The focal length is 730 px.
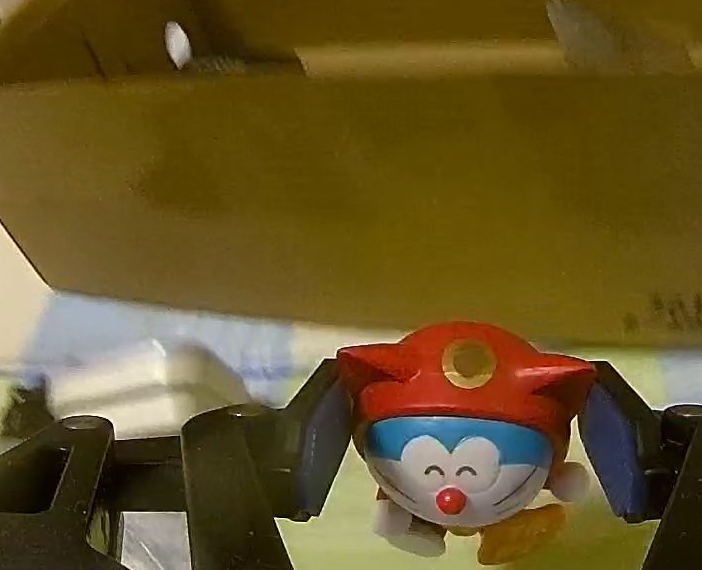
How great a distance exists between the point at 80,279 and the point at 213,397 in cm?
13.8

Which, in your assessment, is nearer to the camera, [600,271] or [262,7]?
[600,271]

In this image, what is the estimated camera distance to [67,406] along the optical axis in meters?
0.247

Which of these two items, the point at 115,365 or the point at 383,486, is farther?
the point at 115,365

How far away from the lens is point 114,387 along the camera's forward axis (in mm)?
243

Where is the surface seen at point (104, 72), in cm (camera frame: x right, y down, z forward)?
(-14.0, -11.3, 38.6)

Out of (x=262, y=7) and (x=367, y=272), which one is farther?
(x=262, y=7)

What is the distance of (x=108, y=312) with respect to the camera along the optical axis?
0.354 metres

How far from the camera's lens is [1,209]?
1.067 ft

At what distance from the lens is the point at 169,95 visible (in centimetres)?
22.8

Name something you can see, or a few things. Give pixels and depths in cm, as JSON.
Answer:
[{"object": "open cardboard box", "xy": [469, 189], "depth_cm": 22.2}, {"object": "red-capped cat figurine", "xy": [464, 448], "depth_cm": 12.3}]

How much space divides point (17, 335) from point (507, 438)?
313 millimetres

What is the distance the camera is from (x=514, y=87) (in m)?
0.187

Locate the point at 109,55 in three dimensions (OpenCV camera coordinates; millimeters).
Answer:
(-139, -124, 388)

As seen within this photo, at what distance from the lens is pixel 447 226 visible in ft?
0.785

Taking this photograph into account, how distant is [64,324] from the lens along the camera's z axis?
14.10 inches

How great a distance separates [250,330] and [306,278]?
0.168 ft

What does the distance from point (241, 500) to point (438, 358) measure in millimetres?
60
